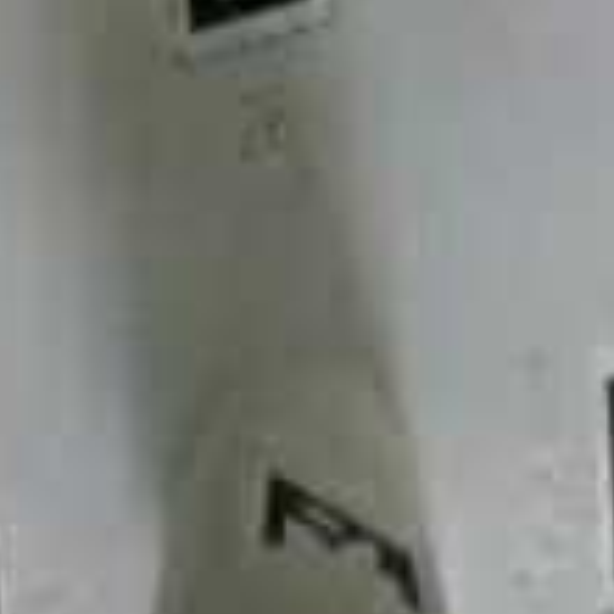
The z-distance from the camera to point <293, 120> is 143 millimetres.
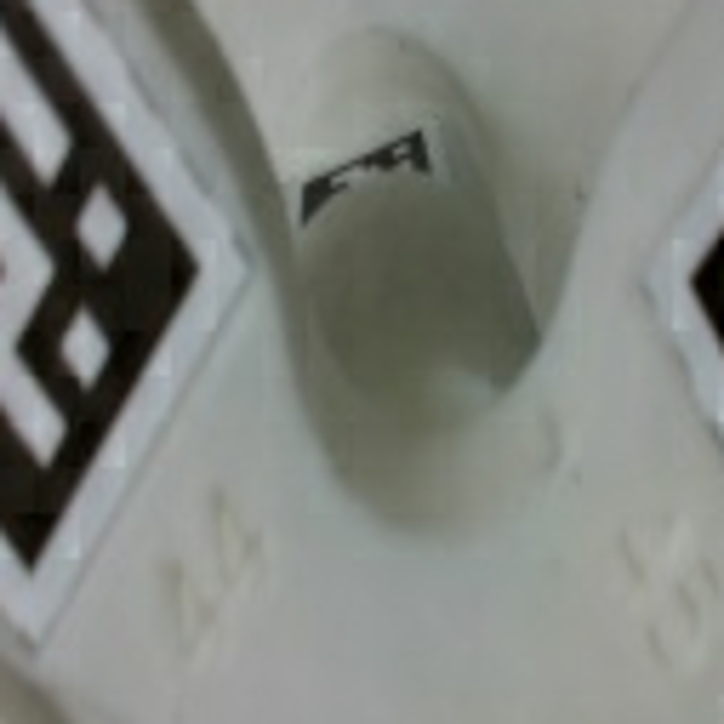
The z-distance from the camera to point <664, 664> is 75 millimetres.
